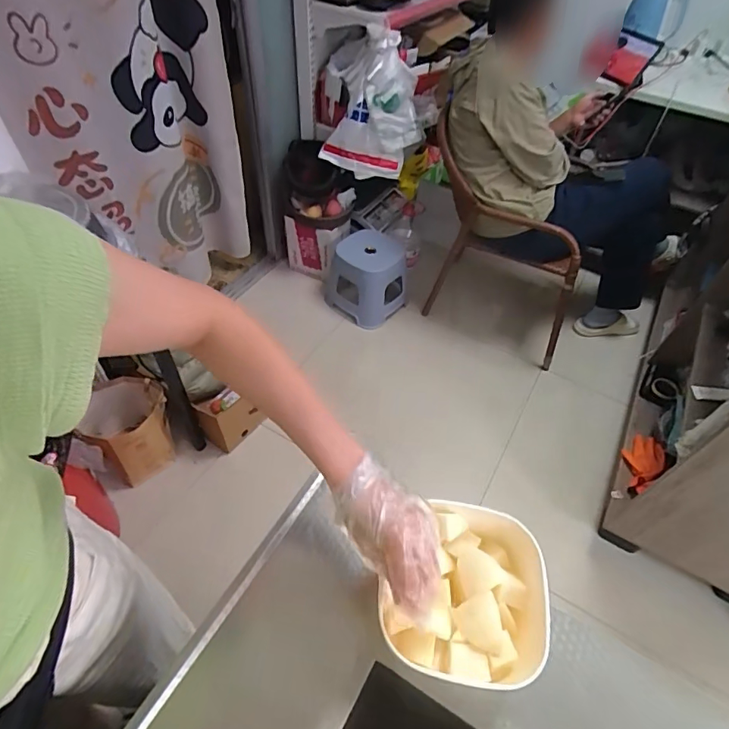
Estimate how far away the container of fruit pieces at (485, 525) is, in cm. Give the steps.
Edge pixels: (466, 502), (466, 687)
Real size: about 19.8 cm
Size in pixels = 687 - 502 = 185 px
Focal length: about 460 px
Distance from the camera = focal length * real size / size in pixels = 460 * 19.8 / 185 = 49.2 cm
